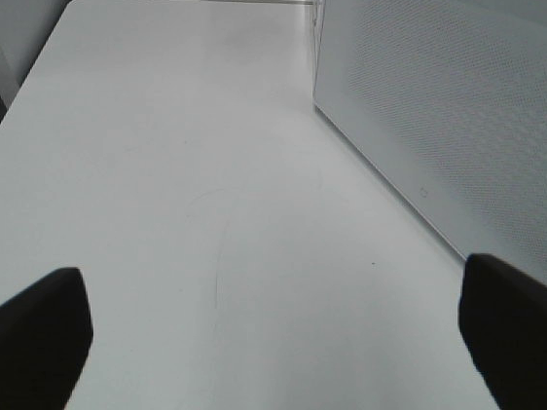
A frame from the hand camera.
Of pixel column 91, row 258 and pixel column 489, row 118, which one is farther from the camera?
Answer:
pixel column 91, row 258
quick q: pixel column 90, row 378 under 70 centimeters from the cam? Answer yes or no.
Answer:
yes
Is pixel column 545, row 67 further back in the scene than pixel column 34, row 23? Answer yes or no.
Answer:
no
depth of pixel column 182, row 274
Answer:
41.3 centimeters
